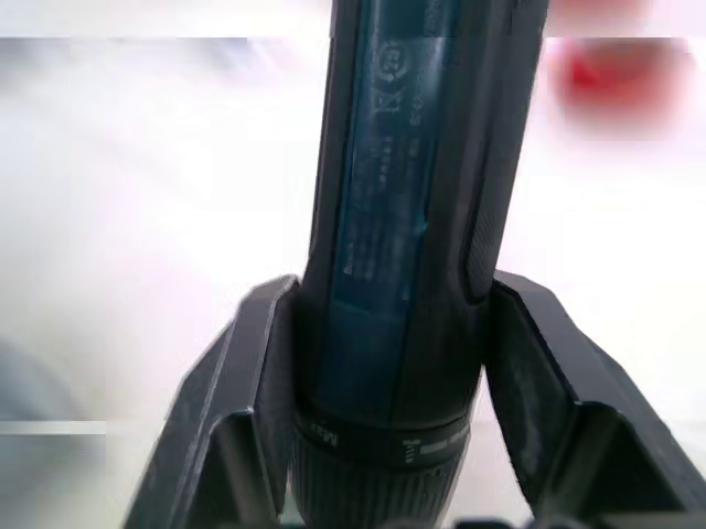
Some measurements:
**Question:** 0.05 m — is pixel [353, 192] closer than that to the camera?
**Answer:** nope

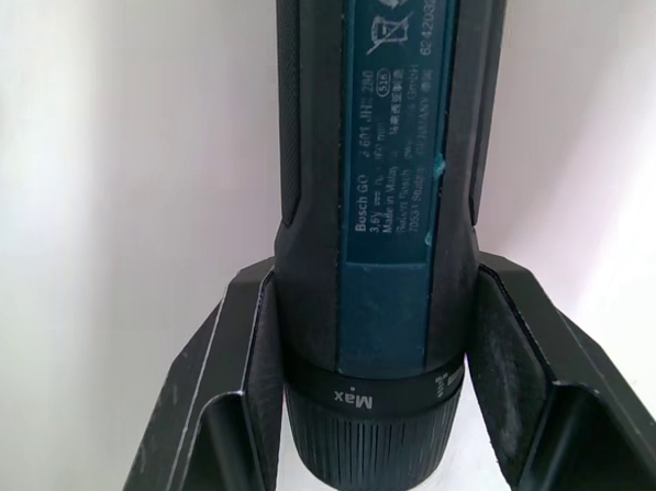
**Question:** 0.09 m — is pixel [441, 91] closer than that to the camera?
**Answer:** yep

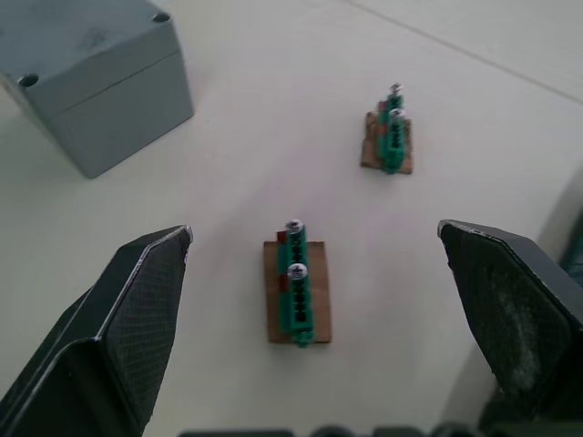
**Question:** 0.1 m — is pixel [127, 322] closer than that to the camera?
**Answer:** yep

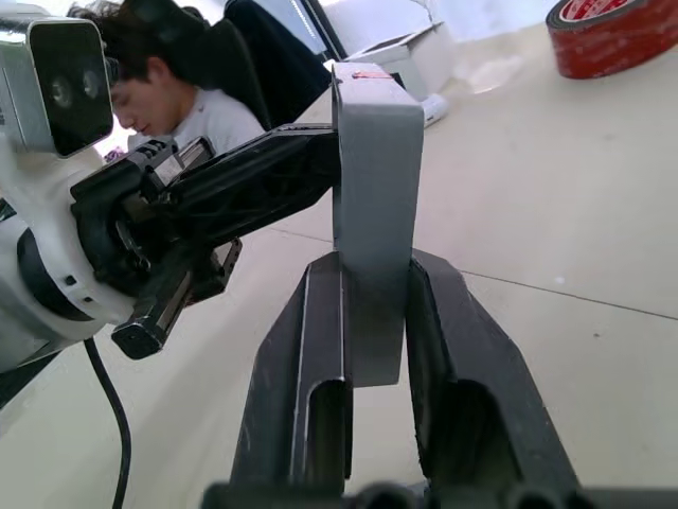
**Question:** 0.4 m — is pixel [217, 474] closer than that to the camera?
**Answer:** yep

